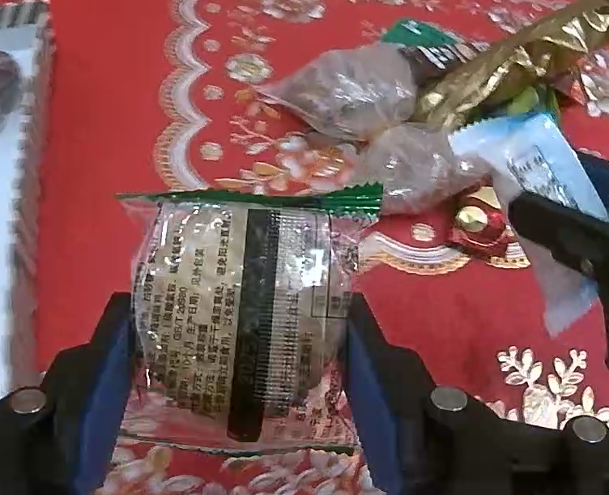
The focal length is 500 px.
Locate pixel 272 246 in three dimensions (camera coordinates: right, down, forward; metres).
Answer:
(-0.007, 0.000, 0.109)

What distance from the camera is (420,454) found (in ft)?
0.250

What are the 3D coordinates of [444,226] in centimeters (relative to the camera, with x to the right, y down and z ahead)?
(7.4, -1.0, 25.6)

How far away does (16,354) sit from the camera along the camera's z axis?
0.521 ft

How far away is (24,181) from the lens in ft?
0.635

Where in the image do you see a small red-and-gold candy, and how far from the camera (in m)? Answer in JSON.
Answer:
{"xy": [477, 228], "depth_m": 0.249}

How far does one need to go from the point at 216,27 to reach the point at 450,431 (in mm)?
301

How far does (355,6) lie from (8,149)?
0.265m

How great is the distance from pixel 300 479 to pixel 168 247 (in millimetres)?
125

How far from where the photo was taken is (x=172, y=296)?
10.5 centimetres

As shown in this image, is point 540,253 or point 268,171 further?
point 268,171

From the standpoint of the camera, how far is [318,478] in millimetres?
186

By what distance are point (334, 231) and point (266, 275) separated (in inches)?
0.75

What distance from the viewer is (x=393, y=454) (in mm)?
79

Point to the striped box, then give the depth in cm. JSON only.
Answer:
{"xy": [27, 138], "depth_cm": 20.0}

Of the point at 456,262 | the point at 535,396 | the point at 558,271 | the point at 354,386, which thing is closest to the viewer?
the point at 354,386

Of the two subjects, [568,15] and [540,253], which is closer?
[540,253]

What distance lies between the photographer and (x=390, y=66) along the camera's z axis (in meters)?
0.261

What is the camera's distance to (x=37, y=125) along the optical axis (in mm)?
218
